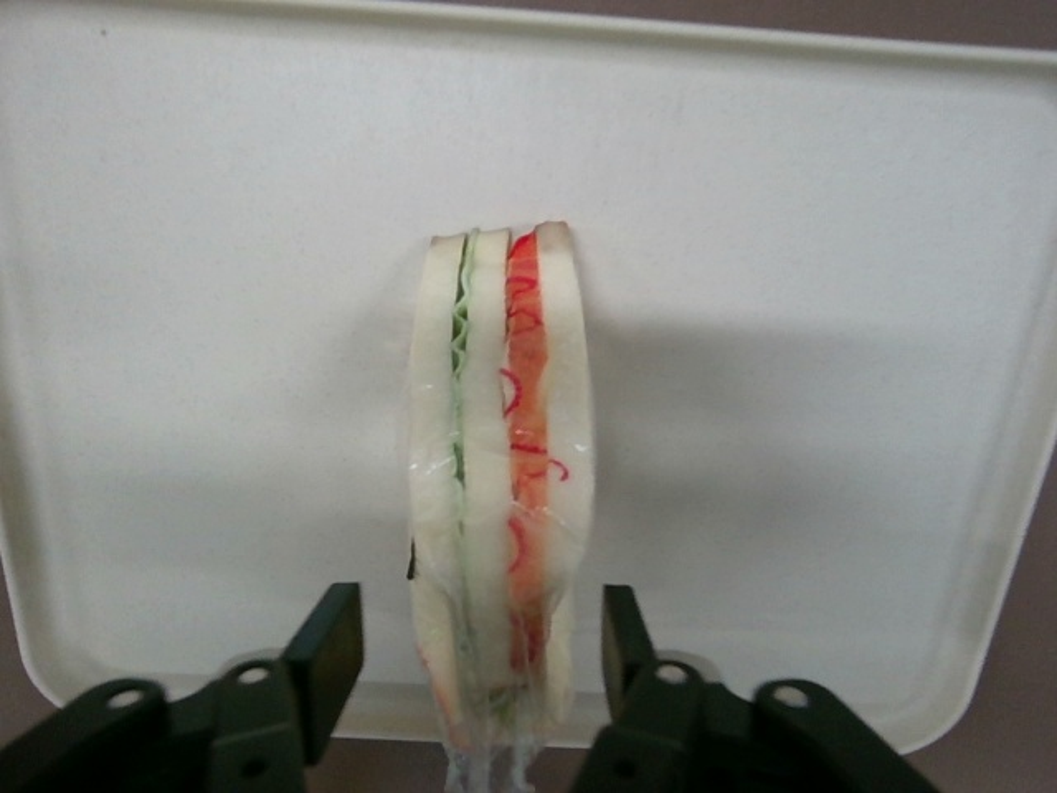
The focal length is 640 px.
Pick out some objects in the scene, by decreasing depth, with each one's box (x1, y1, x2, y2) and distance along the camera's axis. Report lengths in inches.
- white plastic tray: [0, 0, 1057, 748]; 8.5 in
- wrapped sandwich: [410, 223, 595, 793]; 6.2 in

